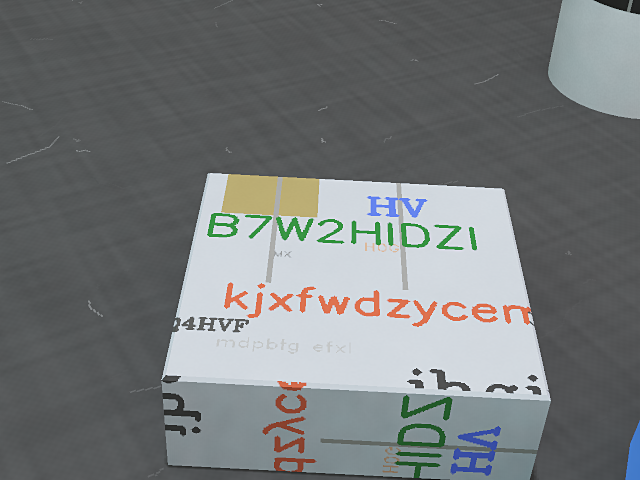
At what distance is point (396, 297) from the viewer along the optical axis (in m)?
0.226

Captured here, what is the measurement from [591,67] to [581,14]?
0.020 metres

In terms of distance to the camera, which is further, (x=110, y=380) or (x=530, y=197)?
(x=530, y=197)

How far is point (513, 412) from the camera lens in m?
0.205

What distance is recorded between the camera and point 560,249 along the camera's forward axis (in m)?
0.291

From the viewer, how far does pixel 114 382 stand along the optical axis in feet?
0.784

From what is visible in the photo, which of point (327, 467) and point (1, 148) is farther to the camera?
point (1, 148)

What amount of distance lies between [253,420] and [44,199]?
12.7 centimetres

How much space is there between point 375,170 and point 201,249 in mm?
101

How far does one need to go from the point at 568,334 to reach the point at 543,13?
0.708 feet

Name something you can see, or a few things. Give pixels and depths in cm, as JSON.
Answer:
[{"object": "box", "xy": [354, 333], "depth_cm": 21.5}]

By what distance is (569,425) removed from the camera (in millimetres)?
234

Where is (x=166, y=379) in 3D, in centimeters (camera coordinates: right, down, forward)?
(-3.2, 2.9, 20.2)

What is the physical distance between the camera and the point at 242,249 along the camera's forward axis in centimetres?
23.8

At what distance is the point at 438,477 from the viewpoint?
218mm

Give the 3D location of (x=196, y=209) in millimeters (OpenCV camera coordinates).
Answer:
(-38, -9, 300)

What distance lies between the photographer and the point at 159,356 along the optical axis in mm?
247

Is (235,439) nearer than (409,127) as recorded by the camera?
Yes
